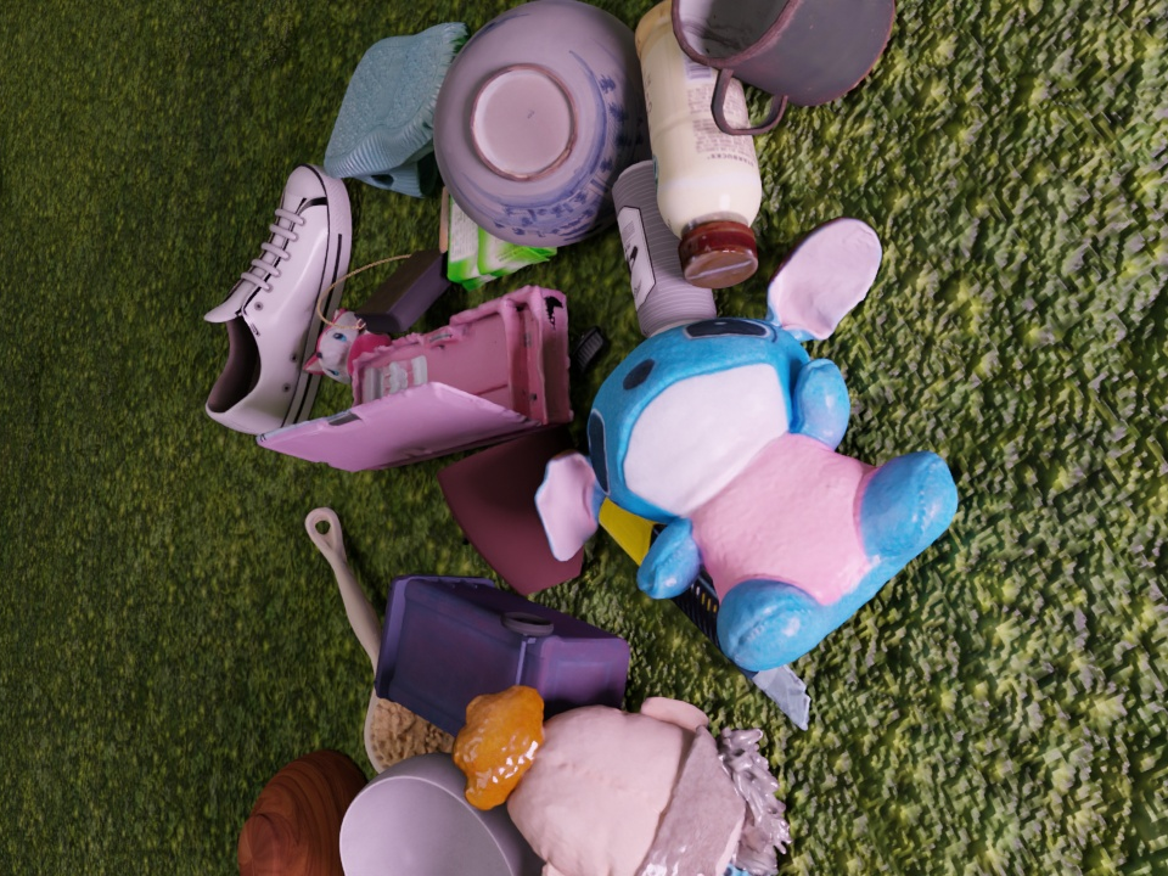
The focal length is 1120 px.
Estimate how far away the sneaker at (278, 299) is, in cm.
96.5
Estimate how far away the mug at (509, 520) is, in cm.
70.0
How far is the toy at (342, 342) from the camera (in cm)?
90.3
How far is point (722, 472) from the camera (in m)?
0.498
